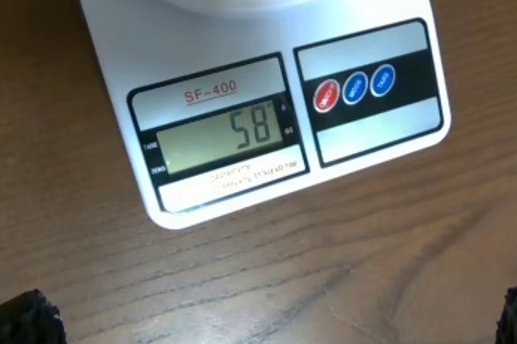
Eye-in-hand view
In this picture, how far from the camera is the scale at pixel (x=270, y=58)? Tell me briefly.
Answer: The z-distance from the camera to the scale at pixel (x=270, y=58) is 20.9cm.
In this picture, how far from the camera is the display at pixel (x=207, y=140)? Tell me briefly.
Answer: The z-distance from the camera to the display at pixel (x=207, y=140) is 20.6cm.
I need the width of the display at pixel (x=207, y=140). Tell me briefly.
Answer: Width-wise, the display at pixel (x=207, y=140) comes in at 1.8cm.
